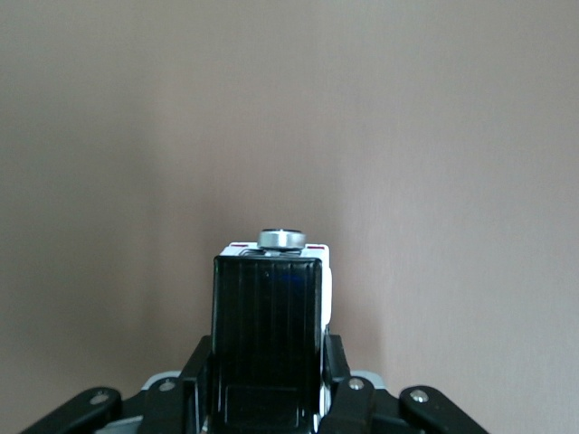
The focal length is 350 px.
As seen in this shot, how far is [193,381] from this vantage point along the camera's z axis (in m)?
0.120

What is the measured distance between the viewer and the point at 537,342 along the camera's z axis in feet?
0.544

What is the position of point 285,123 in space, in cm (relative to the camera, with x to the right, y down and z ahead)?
(-0.4, -5.2, 18.6)

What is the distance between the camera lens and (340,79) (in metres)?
0.185

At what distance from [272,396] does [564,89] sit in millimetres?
199

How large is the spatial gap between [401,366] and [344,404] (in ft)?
0.263

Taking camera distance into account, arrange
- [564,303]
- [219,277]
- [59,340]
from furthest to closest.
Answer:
1. [59,340]
2. [564,303]
3. [219,277]

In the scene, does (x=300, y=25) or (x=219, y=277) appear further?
(x=300, y=25)

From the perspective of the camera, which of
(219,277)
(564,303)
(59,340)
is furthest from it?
(59,340)

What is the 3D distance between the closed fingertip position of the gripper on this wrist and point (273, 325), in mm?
47

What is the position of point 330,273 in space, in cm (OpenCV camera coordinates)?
(1.9, 2.6, 17.6)

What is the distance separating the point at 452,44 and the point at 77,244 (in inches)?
8.95

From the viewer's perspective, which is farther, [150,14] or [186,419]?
[150,14]

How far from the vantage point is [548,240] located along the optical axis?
0.169 m

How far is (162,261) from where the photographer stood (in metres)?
0.185

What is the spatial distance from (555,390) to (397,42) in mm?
188

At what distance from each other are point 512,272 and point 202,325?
0.157 meters

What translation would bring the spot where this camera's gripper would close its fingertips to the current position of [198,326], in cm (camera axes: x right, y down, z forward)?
(-3.8, -0.8, 1.6)

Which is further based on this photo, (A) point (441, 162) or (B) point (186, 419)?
(A) point (441, 162)

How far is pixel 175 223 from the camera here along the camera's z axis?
18.6cm

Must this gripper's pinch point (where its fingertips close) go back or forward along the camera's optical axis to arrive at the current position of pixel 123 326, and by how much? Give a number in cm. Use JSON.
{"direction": "forward", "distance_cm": 2.0}

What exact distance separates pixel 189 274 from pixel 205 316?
0.076ft

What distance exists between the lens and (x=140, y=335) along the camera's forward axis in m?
0.183

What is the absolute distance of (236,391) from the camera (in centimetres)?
12.3

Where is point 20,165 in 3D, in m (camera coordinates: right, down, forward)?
(-0.154, -0.031, 0.197)

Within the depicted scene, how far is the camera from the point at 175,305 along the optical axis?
183 millimetres

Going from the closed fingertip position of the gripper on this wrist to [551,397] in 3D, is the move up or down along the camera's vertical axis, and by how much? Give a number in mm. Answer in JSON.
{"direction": "down", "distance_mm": 20}
